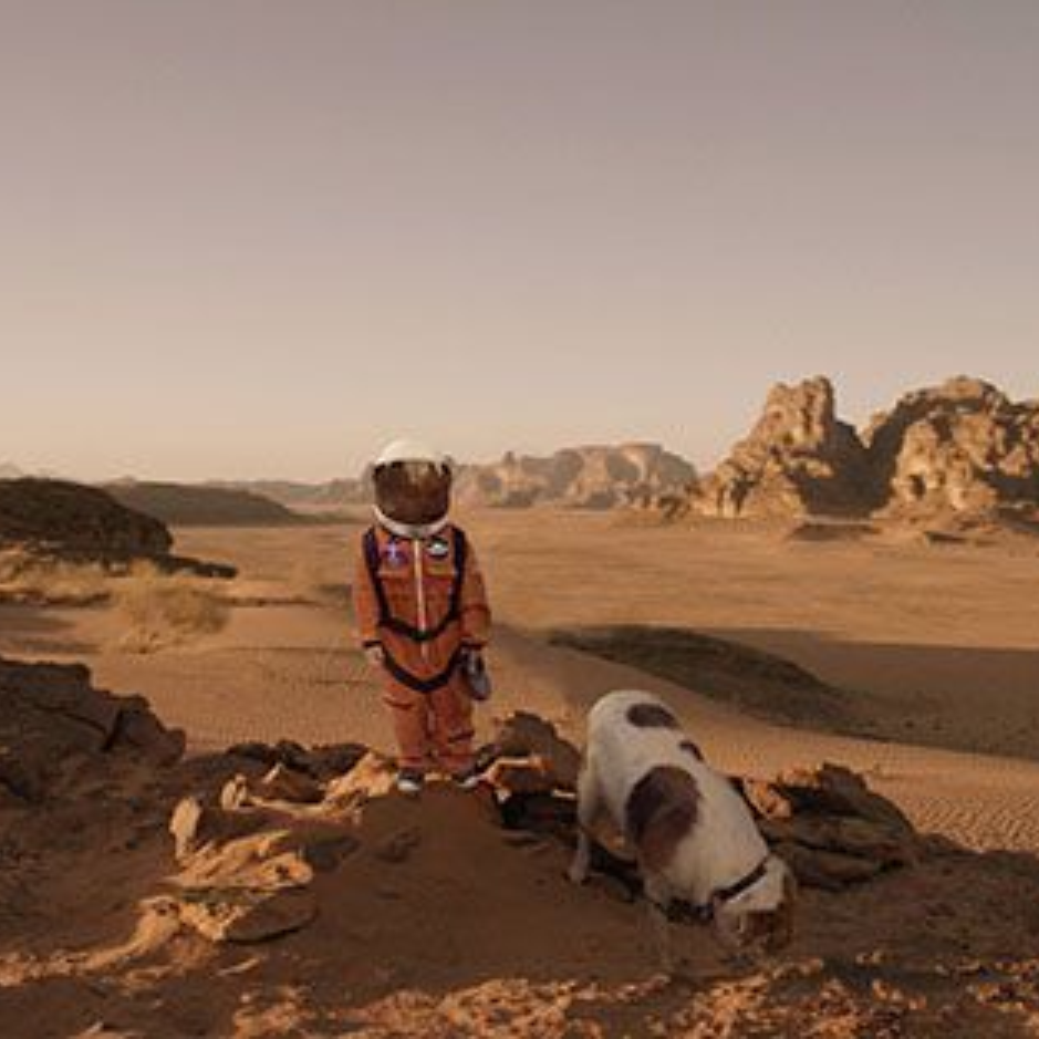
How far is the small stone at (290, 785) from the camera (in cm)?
571.1
